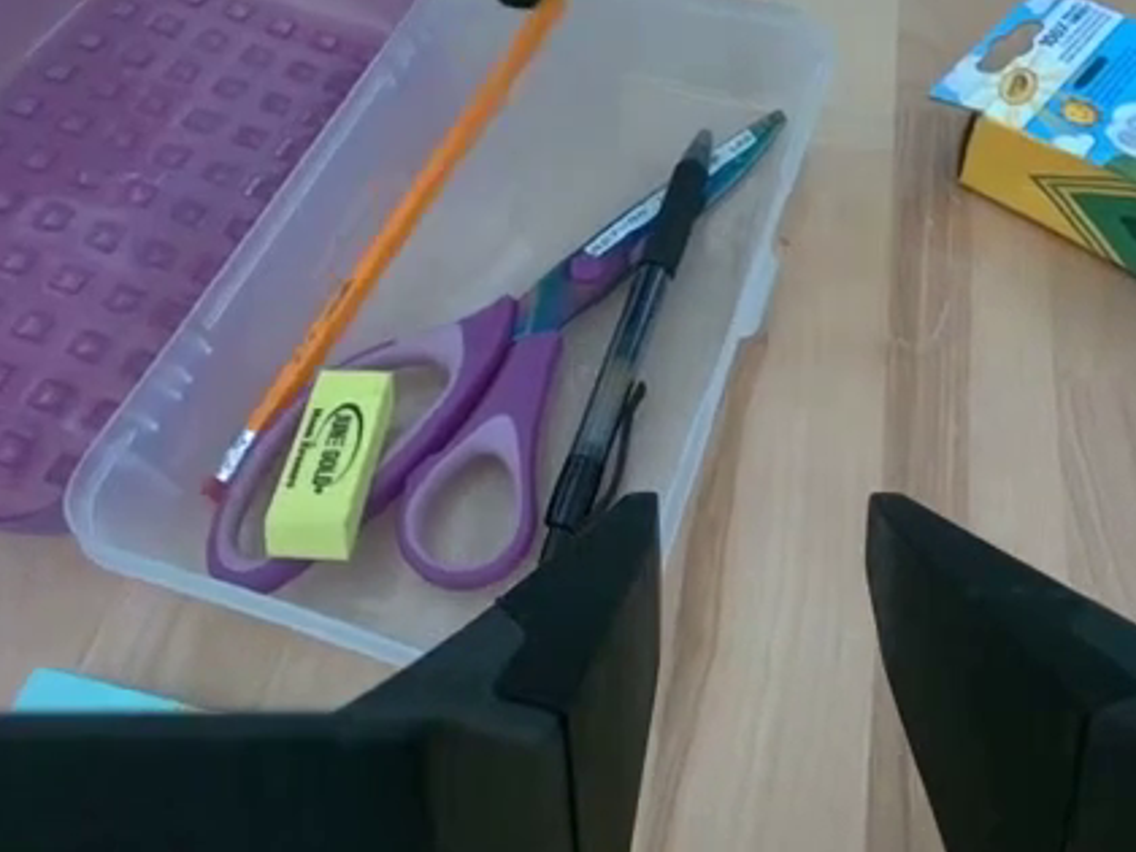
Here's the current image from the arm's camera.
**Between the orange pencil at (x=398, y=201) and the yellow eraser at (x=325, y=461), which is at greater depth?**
the orange pencil

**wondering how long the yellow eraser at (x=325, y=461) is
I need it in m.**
~0.048 m

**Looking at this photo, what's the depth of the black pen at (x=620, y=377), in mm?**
~233 mm

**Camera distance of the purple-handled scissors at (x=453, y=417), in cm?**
~22.5 cm

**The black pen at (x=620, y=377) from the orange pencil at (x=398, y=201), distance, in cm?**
~9.8 cm

